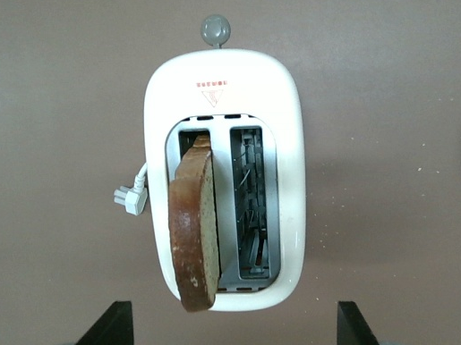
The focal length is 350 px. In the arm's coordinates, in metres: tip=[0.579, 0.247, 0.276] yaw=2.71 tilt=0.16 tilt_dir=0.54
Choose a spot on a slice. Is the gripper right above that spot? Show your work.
Slice: pixel (193, 228)
Where the gripper would land: (259, 216)
Error right in the picture ≈ -0.033 m
Error up in the picture ≈ 0.021 m (measured parallel to the ground, though from here the point appears below the landing spot)
Picture right, in the arm's axes = (cos(yaw), sin(yaw)) = (cos(2.71), sin(2.71)) = (-0.908, 0.418)
Picture up, in the arm's axes = (-sin(yaw), cos(yaw)) = (-0.418, -0.908)
Move = error right × picture right + error up × picture up = -0.033 × (-0.908, 0.418) + 0.021 × (-0.418, -0.908) = (0.021, -0.033) m
Goal = tip + move = (0.579, 0.247) + (0.021, -0.033) = (0.600, 0.214) m
Distance to move = √(0.021² + (-0.033)²) = 0.039 m
Lined up (within 0.02 m)? 0.039 ≥ 0.02, so no
